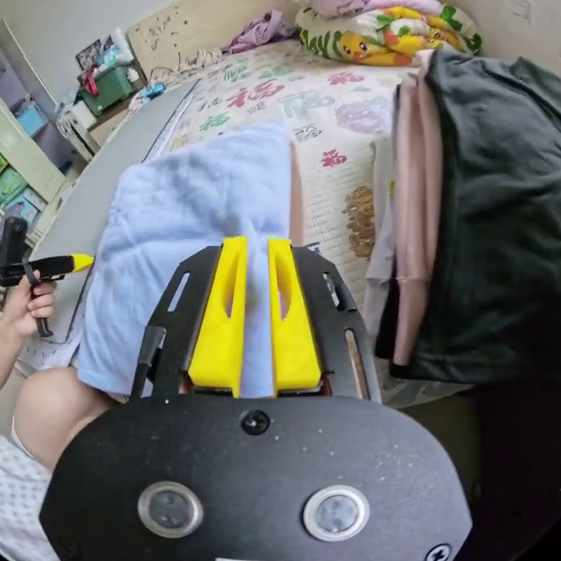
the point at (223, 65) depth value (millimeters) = 1510
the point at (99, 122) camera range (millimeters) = 1812
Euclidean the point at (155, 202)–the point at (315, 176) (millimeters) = 391
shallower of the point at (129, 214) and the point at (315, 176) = point at (129, 214)
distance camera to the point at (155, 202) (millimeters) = 405
